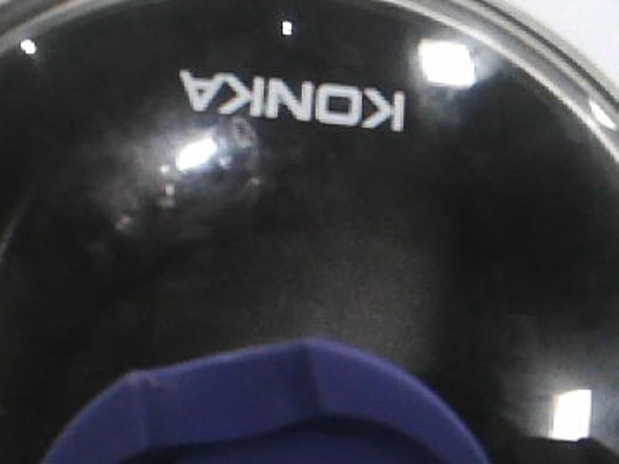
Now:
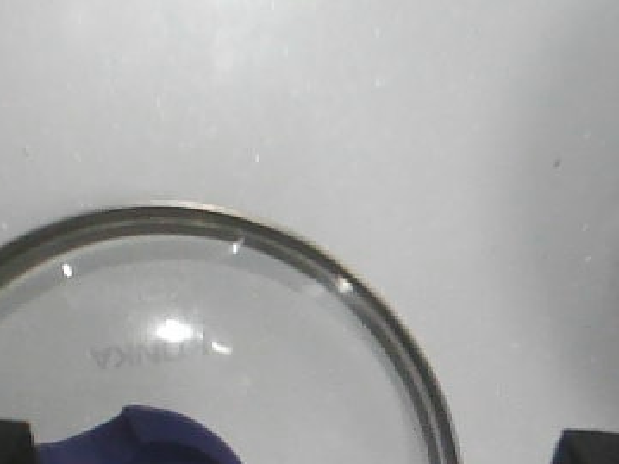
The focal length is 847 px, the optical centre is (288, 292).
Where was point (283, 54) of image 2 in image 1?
out of view
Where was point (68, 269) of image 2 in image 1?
out of view
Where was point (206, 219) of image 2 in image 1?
out of view
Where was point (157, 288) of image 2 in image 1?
out of view
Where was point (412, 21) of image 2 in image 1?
out of view
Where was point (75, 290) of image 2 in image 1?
out of view
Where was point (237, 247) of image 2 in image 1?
out of view
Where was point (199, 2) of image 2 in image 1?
out of view
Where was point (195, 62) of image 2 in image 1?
out of view
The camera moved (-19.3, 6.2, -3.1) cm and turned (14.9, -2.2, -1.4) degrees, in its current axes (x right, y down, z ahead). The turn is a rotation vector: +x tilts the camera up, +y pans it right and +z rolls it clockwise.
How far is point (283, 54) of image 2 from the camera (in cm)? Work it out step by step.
Same point in image 1: out of view, so can't triangulate
Estimated depth ≈ 25.9 cm
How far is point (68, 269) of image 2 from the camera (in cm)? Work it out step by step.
Same point in image 1: out of view, so can't triangulate
Estimated depth ≈ 25.2 cm
